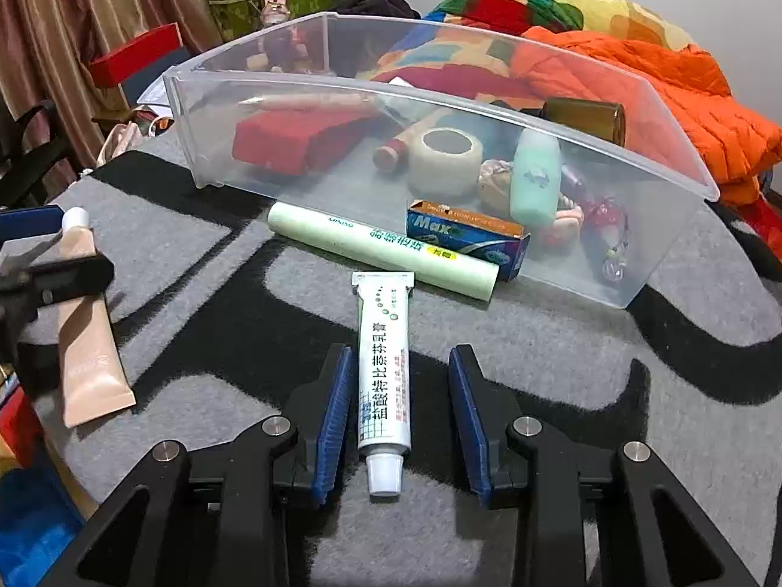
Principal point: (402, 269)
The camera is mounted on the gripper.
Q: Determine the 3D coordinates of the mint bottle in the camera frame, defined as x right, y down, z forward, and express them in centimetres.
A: (5.0, -3.0, 12.3)
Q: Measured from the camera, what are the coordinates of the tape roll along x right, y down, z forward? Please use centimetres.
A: (1.8, -3.9, 13.2)
